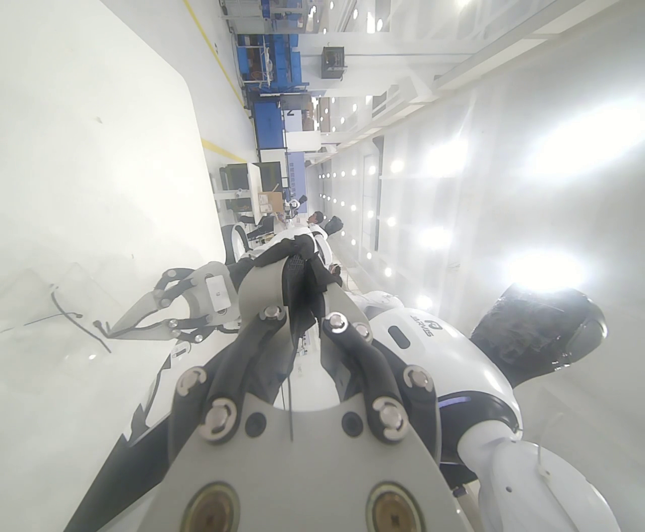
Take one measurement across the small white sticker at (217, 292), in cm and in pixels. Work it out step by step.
Real size ≈ 3.7 cm
Edge pixels: (213, 277), (223, 308)
Size in the image = √((223 − 213)² + (308 − 277)²) = 33 px
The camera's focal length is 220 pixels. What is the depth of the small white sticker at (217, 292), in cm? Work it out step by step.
Depth = focal length × real size / size in the image = 220 × 3.7 / 33 = 24.7 cm
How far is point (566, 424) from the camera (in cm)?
287.3
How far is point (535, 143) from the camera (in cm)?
310.4
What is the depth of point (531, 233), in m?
3.261
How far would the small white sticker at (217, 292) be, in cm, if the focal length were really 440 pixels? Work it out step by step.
Depth = focal length × real size / size in the image = 440 × 3.7 / 33 = 49.3 cm
